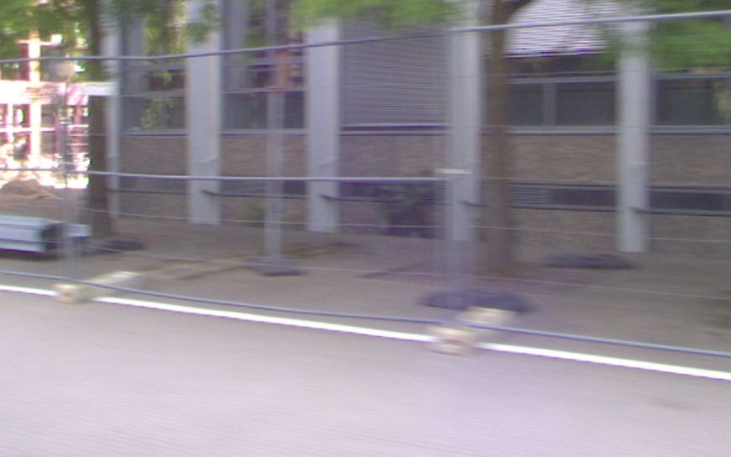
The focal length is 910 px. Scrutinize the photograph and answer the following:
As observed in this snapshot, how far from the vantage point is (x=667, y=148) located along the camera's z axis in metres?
13.4

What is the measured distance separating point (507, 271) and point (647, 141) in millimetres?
5794

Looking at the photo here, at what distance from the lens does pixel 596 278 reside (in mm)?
9042

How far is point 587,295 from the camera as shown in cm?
783

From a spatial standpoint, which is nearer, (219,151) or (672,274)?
(672,274)

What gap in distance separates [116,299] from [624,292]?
4391mm

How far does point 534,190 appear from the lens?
1449 cm

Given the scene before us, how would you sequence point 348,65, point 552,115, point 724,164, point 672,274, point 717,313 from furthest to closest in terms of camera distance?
point 348,65, point 552,115, point 724,164, point 672,274, point 717,313

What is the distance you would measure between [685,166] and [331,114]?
241 inches

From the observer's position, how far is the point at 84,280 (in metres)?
8.65

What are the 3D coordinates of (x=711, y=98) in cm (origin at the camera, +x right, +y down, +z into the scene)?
(501, -182, 1318)

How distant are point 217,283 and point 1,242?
2.99m

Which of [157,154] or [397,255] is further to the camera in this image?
[157,154]

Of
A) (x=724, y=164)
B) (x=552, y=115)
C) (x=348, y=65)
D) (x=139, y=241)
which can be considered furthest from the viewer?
(x=348, y=65)

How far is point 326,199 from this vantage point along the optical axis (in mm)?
16216

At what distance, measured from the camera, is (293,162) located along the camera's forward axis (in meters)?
16.7

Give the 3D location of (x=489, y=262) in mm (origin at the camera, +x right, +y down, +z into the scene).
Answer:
(1198, 305, 8905)

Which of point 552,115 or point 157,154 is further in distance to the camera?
point 157,154

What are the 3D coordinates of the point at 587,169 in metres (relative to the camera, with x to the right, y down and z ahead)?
(3.41, -0.87, 14.05)

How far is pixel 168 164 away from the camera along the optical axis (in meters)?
18.3

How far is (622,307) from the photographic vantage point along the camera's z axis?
7248 millimetres

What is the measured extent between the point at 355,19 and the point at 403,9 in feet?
1.52

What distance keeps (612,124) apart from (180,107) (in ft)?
28.6
